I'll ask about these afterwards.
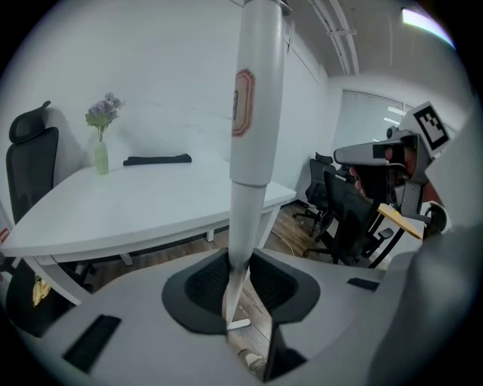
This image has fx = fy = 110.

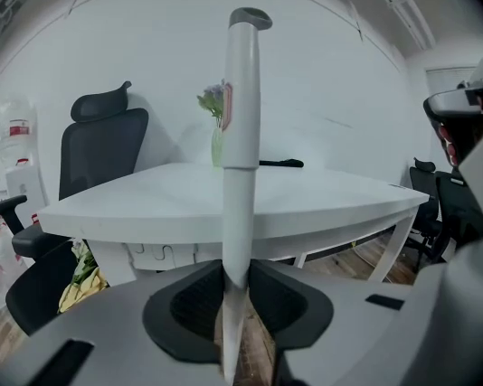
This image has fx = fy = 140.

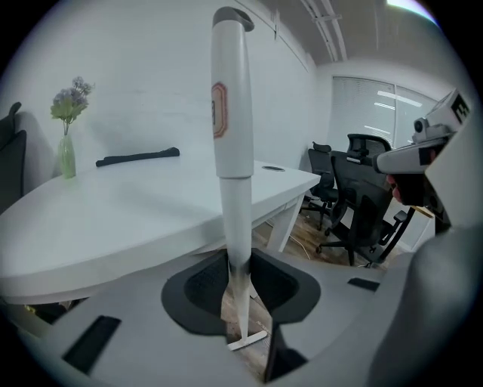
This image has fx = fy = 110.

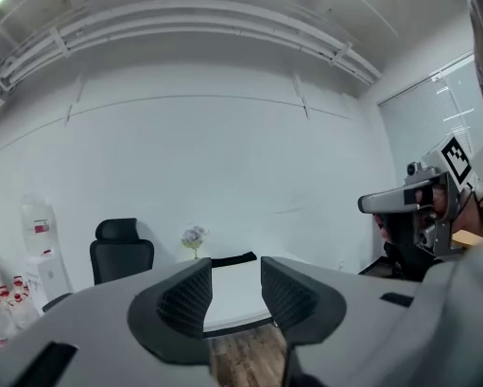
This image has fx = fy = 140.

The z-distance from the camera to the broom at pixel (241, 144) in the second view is 86 millimeters.
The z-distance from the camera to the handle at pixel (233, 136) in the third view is 57 millimeters.
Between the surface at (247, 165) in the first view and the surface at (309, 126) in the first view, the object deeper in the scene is the surface at (309, 126) in the first view.
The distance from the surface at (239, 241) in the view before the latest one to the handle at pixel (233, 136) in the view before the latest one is 70 millimeters.
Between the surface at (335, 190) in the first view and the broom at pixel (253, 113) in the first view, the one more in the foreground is the broom at pixel (253, 113) in the first view.
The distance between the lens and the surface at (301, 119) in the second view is 687 millimeters.
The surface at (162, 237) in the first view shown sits 178 millimeters from the camera.
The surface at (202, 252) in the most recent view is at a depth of 1003 millimeters.
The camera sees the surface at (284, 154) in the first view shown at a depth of 1314 millimeters.
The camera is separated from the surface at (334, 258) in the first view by 836 millimeters.
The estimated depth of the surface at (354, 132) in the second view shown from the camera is 795 millimeters.
